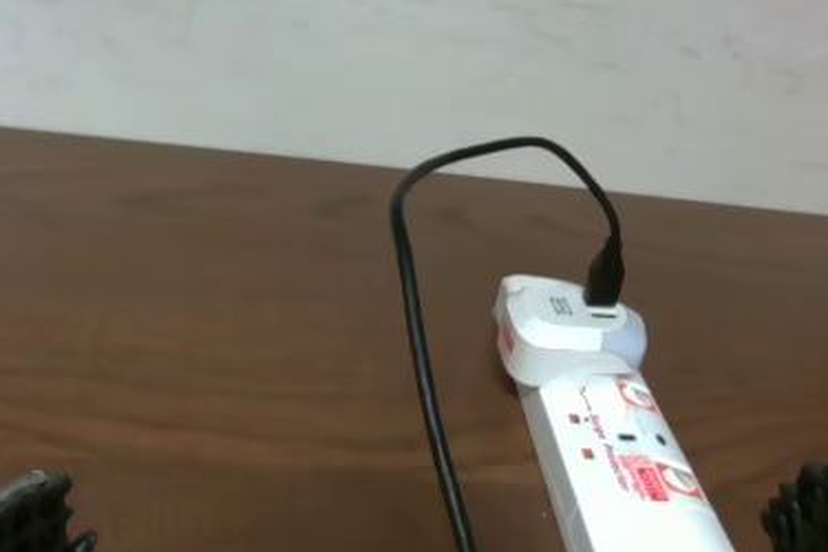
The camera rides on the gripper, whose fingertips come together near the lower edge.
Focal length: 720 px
Need the left-right offset of the socket near (614, 469) wrt the fingertips. Answer in inches. A rough figure will do.
=> 3 inches right
In the approach direction, what's the distance between the fingertips and the socket near (614, 469)? Answer in inches. A rough figure will do.
=> 7 inches
